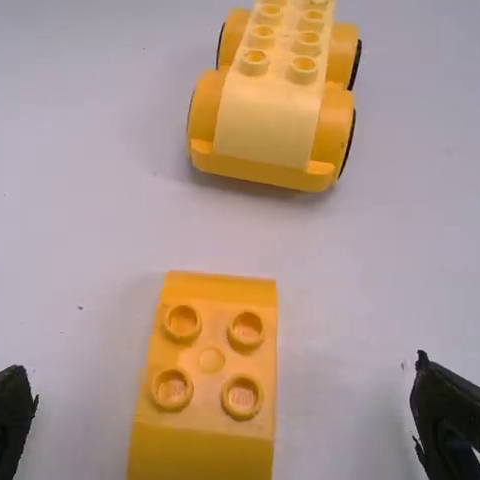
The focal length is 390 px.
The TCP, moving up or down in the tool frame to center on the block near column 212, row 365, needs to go 0.8 cm up.
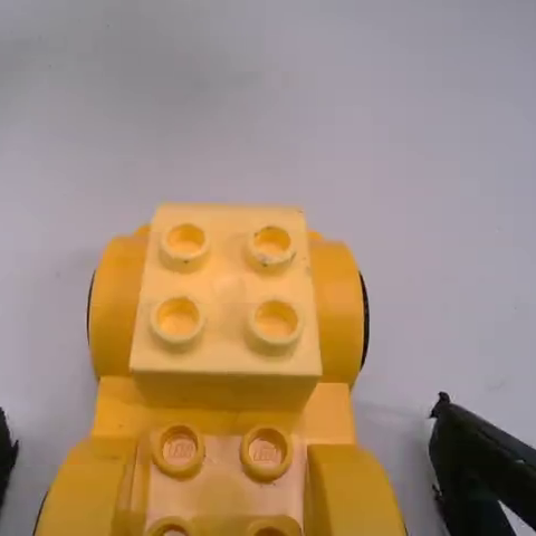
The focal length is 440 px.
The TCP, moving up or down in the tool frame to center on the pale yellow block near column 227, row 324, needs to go 3.0 cm up.
